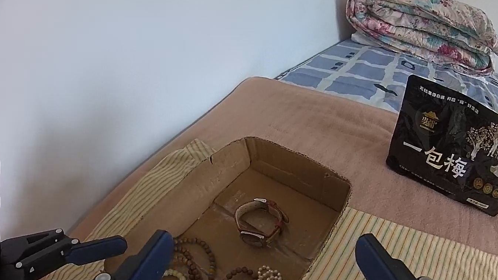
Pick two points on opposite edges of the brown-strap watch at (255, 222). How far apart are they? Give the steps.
Physical size: about 5.7 cm
Opposite edges: (240, 237), (276, 205)
Size in the image = sqrt((276 - 240)^2 + (237 - 205)^2) = 48 px
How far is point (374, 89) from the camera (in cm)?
52.1
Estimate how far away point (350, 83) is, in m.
0.560
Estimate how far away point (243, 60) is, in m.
0.532
